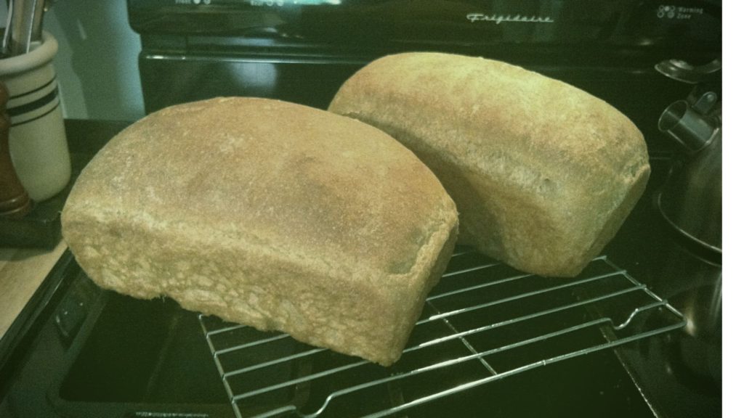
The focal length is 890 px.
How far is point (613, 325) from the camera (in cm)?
52.7
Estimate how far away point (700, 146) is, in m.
0.615
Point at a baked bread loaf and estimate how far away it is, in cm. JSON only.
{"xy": [267, 222], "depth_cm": 48.7}
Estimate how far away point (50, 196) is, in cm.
60.6
